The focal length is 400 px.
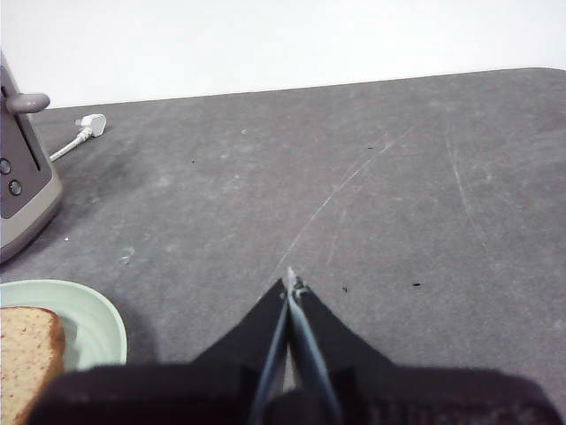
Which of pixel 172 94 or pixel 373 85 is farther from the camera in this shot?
pixel 172 94

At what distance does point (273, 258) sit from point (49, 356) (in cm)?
17.0

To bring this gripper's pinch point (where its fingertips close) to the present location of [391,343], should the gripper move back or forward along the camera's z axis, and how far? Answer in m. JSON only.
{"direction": "forward", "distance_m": 0.123}

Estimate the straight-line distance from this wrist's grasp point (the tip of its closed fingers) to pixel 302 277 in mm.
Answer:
183

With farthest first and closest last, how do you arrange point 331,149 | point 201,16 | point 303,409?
point 201,16 → point 331,149 → point 303,409

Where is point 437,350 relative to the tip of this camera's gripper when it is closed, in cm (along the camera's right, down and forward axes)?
(9.2, 6.1, 11.6)

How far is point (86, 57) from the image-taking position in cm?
73.7

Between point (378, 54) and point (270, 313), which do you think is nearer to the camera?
point (270, 313)

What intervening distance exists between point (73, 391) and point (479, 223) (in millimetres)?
358

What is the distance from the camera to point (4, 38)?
0.719 meters

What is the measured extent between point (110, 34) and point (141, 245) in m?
0.522

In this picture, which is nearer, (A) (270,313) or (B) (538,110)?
(A) (270,313)

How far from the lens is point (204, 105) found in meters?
0.709

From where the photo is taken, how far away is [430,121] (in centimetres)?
55.3

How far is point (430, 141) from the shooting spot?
1.641 feet

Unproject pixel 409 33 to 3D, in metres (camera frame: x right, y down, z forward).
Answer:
(0.208, -0.309, 0.695)

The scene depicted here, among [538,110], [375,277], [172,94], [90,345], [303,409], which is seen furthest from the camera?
[172,94]

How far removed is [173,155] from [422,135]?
0.329m

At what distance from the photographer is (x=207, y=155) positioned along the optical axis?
0.529 m

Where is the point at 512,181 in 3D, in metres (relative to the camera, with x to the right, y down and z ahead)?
(0.225, -0.031, 0.406)

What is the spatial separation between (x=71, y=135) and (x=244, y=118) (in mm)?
277

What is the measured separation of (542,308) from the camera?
270 mm

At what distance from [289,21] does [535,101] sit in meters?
0.410

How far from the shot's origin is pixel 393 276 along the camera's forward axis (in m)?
0.307

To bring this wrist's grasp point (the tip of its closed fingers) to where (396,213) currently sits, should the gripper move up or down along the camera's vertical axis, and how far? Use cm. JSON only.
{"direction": "up", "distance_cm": 2.4}

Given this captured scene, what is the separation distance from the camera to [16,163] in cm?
35.5

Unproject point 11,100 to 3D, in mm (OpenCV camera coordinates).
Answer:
(-241, -96, 344)
